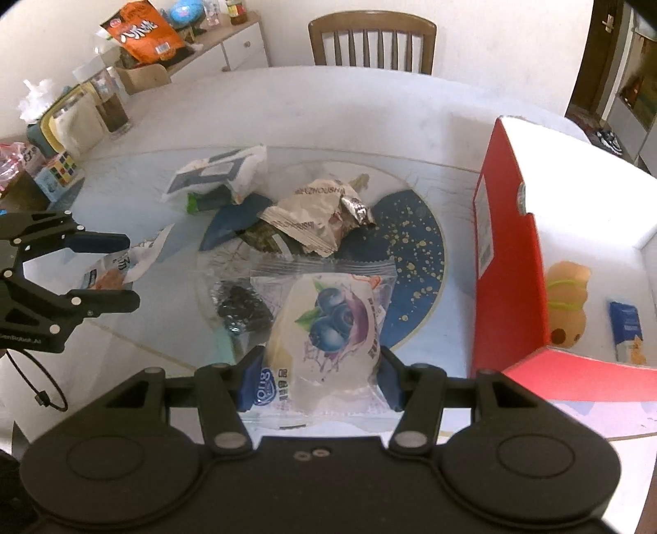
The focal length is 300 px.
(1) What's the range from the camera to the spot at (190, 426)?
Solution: 21.3 cm
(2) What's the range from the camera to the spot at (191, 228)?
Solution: 31.5 cm
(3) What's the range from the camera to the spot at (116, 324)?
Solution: 27.6 cm
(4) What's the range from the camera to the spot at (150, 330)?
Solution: 26.5 cm
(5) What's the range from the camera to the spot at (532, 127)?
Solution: 19.8 cm
